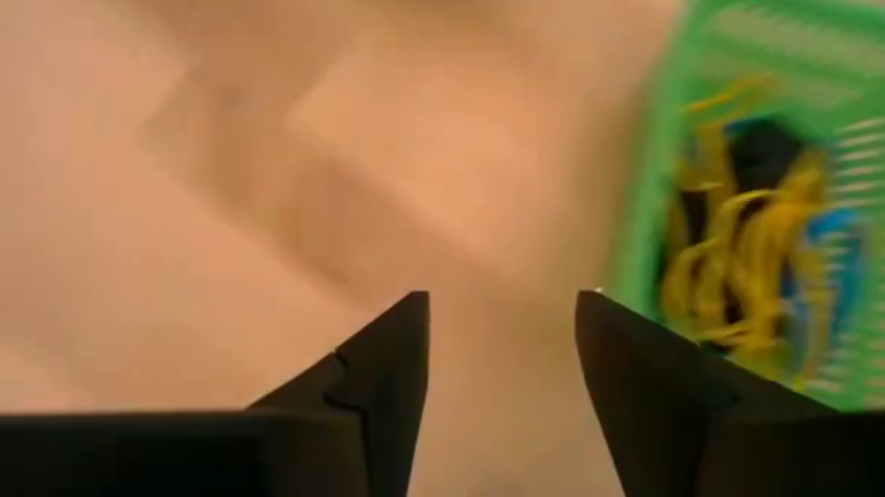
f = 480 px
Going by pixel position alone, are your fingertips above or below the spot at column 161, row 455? above
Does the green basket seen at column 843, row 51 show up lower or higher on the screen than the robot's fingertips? higher
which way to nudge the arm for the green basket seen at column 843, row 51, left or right right
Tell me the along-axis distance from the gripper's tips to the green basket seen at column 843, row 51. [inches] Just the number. 3.7
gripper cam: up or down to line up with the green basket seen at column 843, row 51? up
